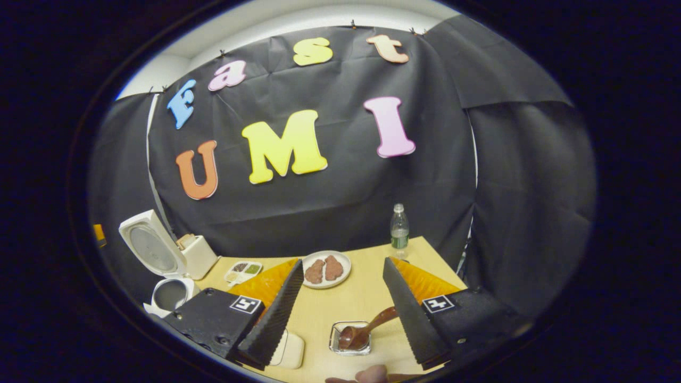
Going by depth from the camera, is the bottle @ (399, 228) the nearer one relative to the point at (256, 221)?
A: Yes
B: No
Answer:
A
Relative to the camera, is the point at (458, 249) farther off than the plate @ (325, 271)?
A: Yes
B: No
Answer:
A
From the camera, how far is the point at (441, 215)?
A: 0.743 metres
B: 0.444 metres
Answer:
A
